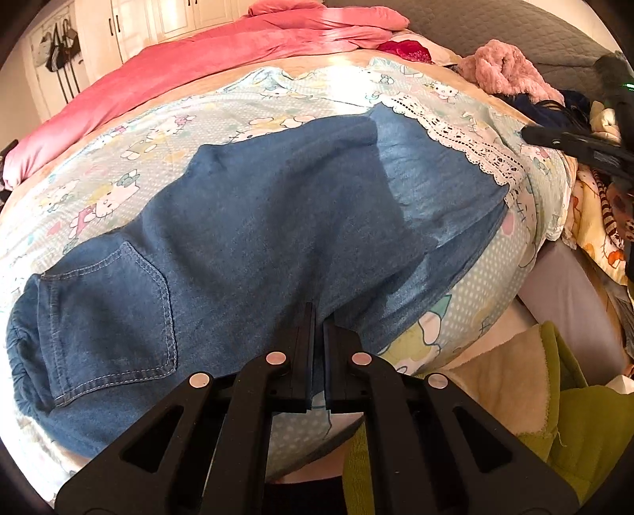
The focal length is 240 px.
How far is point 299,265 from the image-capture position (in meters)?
0.14

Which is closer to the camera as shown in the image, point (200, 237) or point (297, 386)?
point (297, 386)

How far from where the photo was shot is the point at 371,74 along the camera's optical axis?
0.43m

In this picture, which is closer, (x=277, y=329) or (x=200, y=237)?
(x=277, y=329)

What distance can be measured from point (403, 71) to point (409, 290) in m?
0.64

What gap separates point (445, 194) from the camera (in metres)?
0.17

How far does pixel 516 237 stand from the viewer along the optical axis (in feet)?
0.59

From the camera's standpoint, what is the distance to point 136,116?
38.2 cm

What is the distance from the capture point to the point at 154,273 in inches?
4.96

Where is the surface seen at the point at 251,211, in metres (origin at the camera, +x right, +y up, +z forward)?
(-0.045, 0.029, 0.163)

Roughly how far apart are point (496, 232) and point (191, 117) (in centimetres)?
43.5

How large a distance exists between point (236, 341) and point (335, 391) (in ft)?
0.23

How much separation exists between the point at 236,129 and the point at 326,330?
11.03 inches

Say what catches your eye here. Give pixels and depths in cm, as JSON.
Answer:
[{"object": "cartoon-print sheet", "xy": [119, 166], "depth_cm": 25.1}]

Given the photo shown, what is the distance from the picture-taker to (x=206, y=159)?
0.20 meters

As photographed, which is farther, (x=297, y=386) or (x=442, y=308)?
(x=442, y=308)

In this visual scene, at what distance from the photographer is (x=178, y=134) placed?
284mm

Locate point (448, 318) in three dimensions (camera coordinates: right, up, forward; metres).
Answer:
(0.092, -0.045, 0.148)
